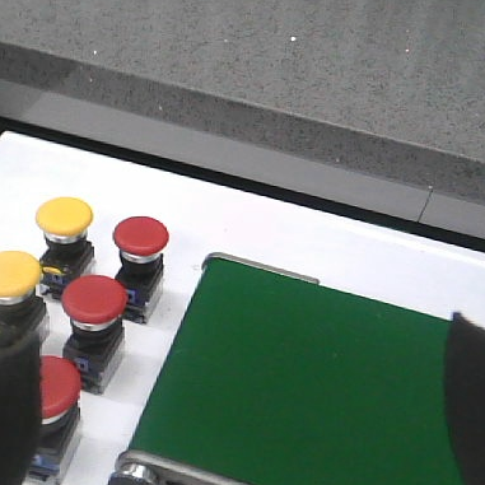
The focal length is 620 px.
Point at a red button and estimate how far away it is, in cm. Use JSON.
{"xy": [136, 234], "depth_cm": 42.6}
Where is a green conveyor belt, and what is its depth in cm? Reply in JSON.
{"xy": [298, 390], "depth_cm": 35.6}
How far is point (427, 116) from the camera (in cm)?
56.5
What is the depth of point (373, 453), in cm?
33.3
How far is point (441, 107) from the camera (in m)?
0.581
